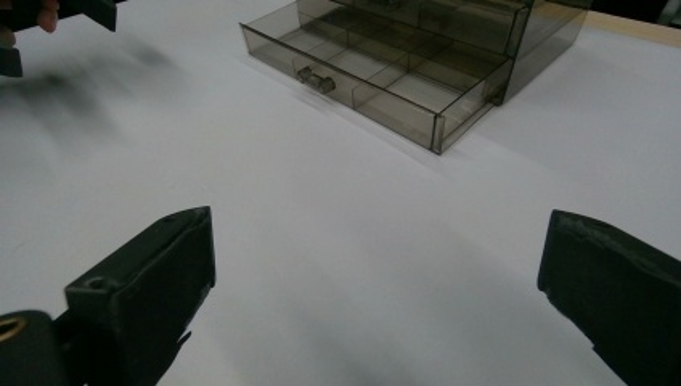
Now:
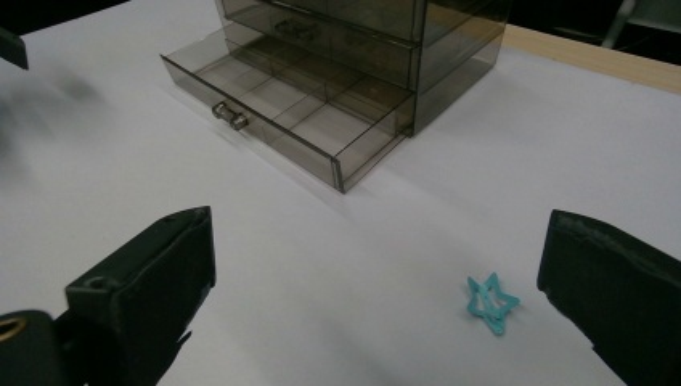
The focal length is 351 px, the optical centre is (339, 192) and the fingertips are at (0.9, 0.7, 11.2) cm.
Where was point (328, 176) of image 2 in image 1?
[423, 137]
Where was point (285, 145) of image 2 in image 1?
[373, 109]
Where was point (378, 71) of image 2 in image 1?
[470, 38]
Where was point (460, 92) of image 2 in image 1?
[542, 66]
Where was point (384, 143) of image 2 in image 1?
[475, 110]
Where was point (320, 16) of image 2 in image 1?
out of view
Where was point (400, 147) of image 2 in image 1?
[489, 115]
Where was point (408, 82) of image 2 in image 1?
[507, 46]
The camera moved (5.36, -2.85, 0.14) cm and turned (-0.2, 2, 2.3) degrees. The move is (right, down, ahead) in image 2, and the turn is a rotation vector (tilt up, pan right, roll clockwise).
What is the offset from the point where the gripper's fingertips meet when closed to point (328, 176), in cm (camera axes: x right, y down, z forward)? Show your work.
Match in image 1: (423, 137)
Lens distortion: small
Corrected for the turn = (423, 137) rotated by (0.2, -2, -2.3) degrees = (408, 133)
Disparity in x = 408 - 328 = 80 px
Pixels from centre = 408 - 339 = 69 px
Depth = (focal length * move right - pixels from centre * move ahead) / disparity = (351 * 5.36 - 69 * 0.14) / 80 = (1881.36 - 9.66) / 80 = 1871.7 / 80 = 23.4 cm
Right of the camera = (x - centre x) * depth / focal length = (328 - 339) * 23.4 / 351 = -0.7 cm
Down from the camera = (y - centre y) * depth / focal length = (176 - 192) * 23.4 / 351 = -1.1 cm
Offset = (right, down, depth) - fingertips = (-0.7, -1.1, 23.4) - (0.9, 0.7, 11.2) = (-1.6, -1.8, 12.2) cm
Would the fingertips close on that exact spot? no
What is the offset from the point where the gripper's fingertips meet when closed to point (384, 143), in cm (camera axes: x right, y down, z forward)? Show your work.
Match in image 1: (475, 110)
Lens distortion: small
Corrected for the turn = (475, 110) rotated by (0.2, -2, -2.3) degrees = (458, 105)
Disparity in x = 458 - 384 = 74 px
Pixels from centre = 458 - 339 = 119 px
Depth = (focal length * move right - pixels from centre * move ahead) / disparity = (351 * 5.36 - 119 * 0.14) / 74 = (1881.36 - 16.66) / 74 = 1864.7 / 74 = 25.2 cm
Right of the camera = (x - centre x) * depth / focal length = (384 - 339) * 25.2 / 351 = 3.2 cm
Down from the camera = (y - centre y) * depth / focal length = (143 - 192) * 25.2 / 351 = -3.5 cm
Offset = (right, down, depth) - fingertips = (3.2, -3.5, 25.2) - (0.9, 0.7, 11.2) = (2.3, -4.2, 14.0) cm
Would the fingertips close on that exact spot? no
